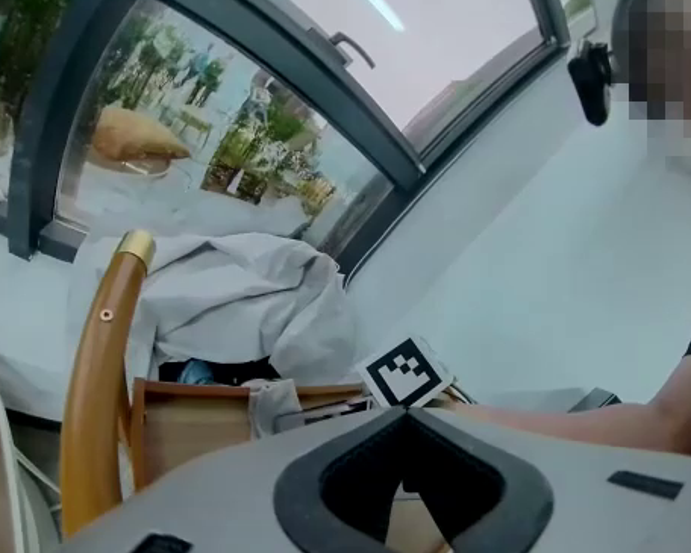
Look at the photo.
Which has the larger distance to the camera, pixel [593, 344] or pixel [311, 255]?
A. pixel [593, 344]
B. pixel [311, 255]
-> A
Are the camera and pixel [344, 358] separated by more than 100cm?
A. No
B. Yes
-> A
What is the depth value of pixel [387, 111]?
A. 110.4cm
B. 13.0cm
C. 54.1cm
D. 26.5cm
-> C
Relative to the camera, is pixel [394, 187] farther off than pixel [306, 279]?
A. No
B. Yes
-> B
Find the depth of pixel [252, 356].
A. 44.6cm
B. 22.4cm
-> A
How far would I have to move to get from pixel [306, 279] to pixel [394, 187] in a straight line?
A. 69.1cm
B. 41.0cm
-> B
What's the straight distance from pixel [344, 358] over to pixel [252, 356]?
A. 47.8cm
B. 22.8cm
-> B
